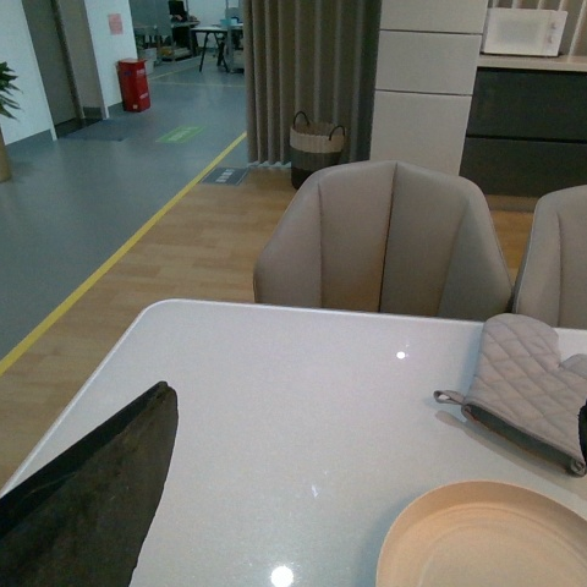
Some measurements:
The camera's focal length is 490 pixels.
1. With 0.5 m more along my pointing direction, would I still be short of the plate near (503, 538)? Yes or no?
no
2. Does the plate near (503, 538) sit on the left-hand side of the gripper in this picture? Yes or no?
no
